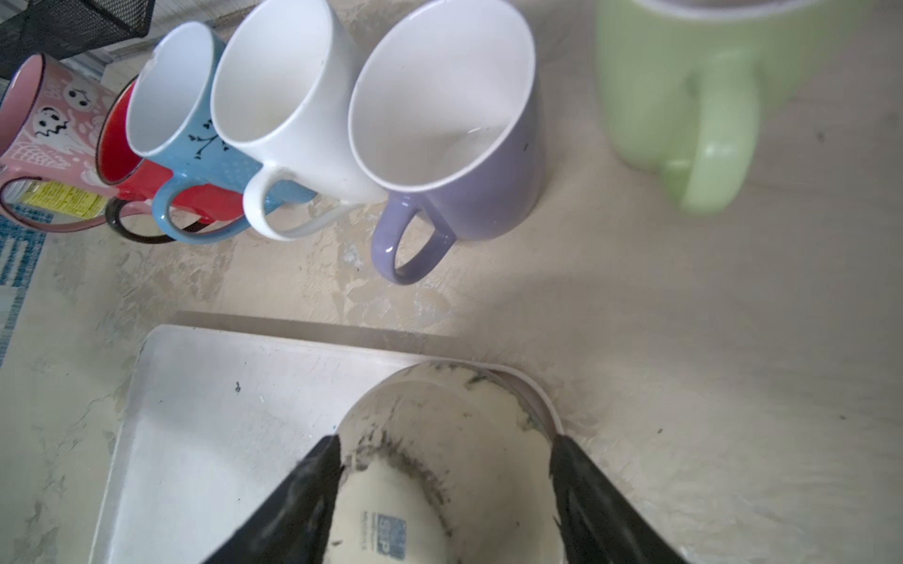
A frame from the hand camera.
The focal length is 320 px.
If the green mug located at (697, 63) is your reference, is the white tray located at (211, 443) up or down in this image? Down
I need the white tray located at (211, 443) at the green mug located at (697, 63). Do I move it left or right in the picture? Right
Would carrying the green mug located at (697, 63) to the white tray located at (211, 443) move it farther from the camera or closer to the camera? Farther
